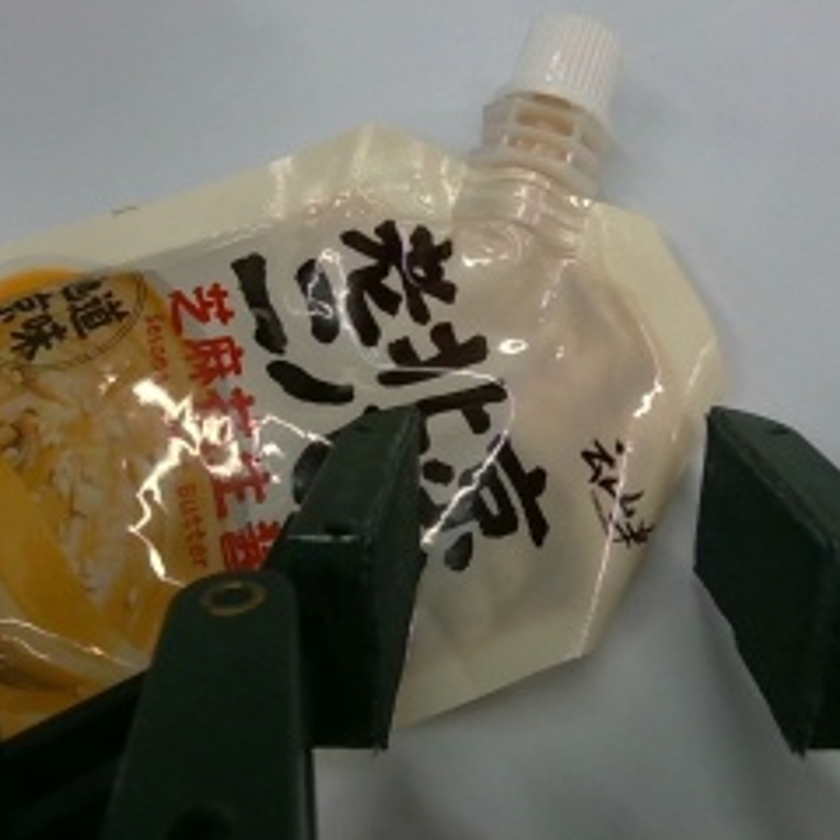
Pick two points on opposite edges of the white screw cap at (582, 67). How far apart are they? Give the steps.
Real size ≈ 1.5 cm
Opposite edges: (526, 47), (615, 79)
Size in the image = √((615 − 526)² + (79 − 47)²) = 95 px
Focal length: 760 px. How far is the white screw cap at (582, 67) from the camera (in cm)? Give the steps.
Distance from the camera = focal length × real size ÷ size in the image = 760 × 1.5 ÷ 95 = 12.0 cm
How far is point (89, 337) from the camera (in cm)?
11.0
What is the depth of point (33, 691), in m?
0.09
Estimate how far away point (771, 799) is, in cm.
9.8
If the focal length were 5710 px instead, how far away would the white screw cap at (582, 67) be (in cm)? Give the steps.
Distance from the camera = focal length × real size ÷ size in the image = 5710 × 1.5 ÷ 95 = 90.2 cm
